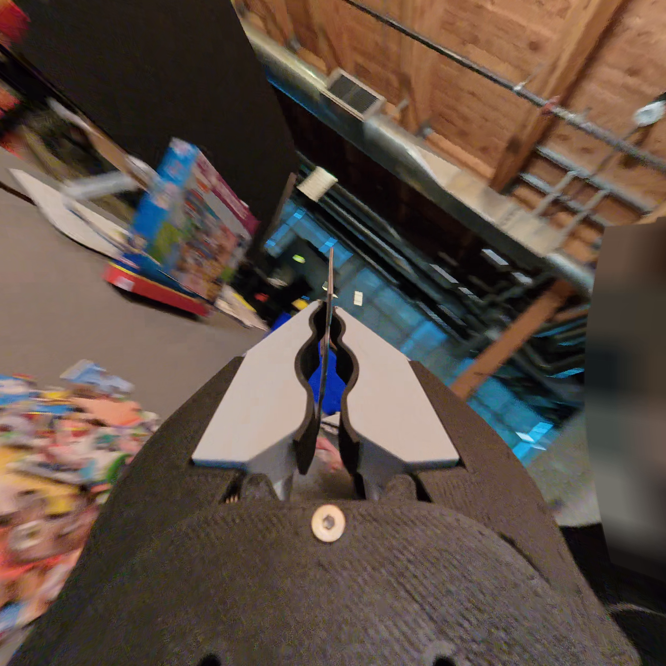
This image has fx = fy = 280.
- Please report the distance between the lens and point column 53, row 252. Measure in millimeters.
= 327
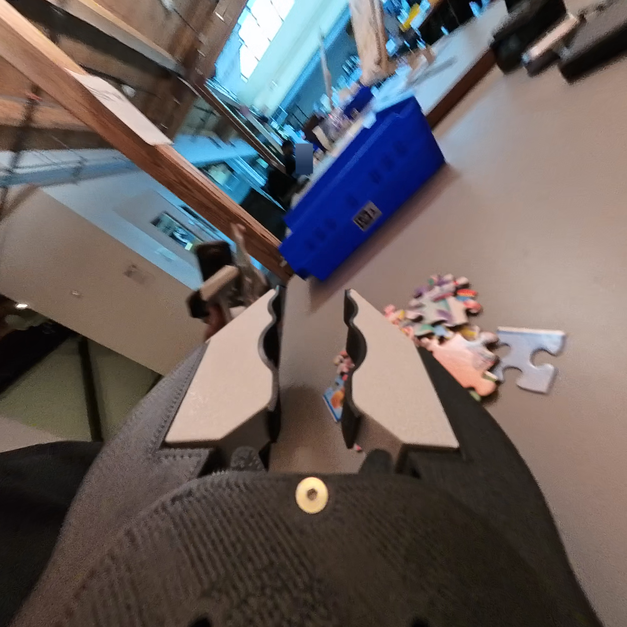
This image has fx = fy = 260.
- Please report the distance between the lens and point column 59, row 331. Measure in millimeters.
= 4854
